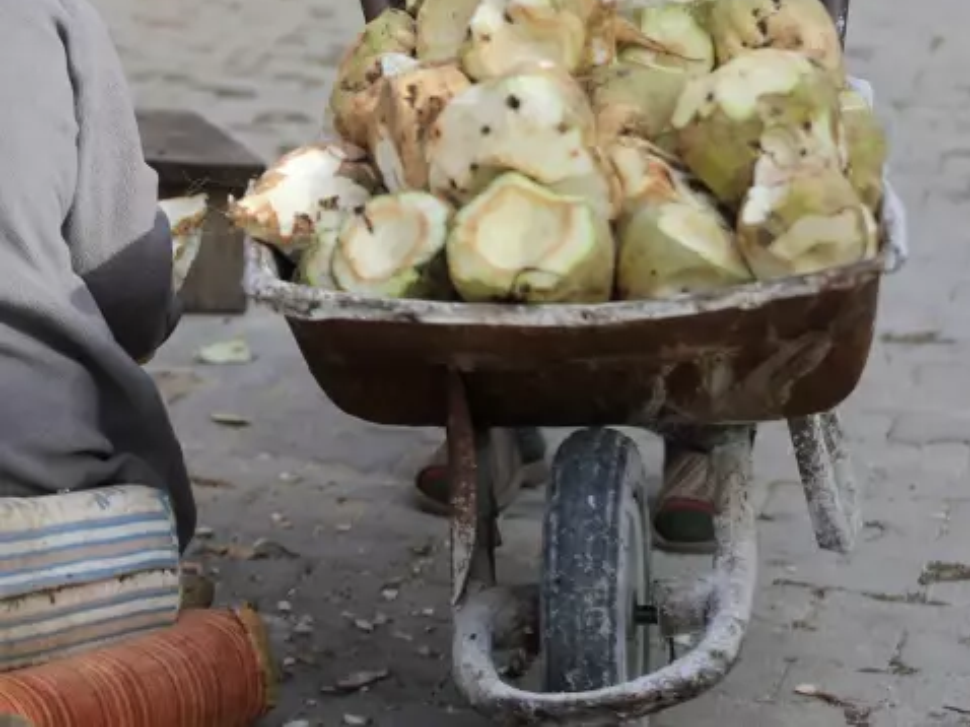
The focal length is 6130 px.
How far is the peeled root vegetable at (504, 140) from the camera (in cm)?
616.4
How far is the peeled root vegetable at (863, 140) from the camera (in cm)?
644.2
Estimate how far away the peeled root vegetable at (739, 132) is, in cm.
624.1
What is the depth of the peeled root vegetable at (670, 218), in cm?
607.6
